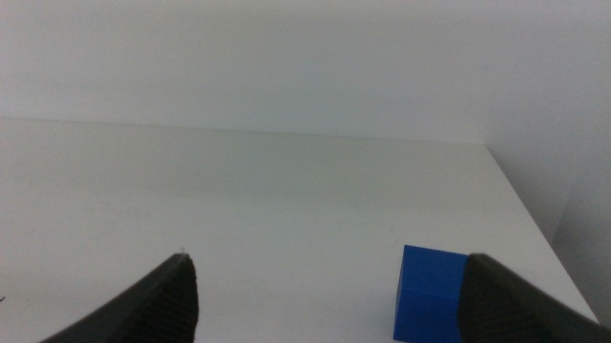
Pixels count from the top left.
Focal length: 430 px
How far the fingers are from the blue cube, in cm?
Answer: The straight-line distance between the gripper tips and the blue cube is 20.2 cm.
